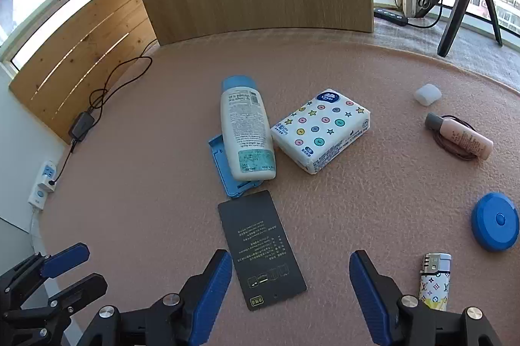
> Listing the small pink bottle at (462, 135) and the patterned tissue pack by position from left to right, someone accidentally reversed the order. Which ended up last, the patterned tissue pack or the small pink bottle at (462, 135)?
The patterned tissue pack
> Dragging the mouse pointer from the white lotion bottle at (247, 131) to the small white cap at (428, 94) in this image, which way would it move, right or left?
Right
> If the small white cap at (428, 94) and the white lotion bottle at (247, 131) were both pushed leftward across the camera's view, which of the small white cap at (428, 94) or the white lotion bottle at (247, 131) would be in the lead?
The white lotion bottle
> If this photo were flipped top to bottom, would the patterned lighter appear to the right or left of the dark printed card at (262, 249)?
Right
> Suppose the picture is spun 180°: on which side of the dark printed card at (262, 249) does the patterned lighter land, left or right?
Left
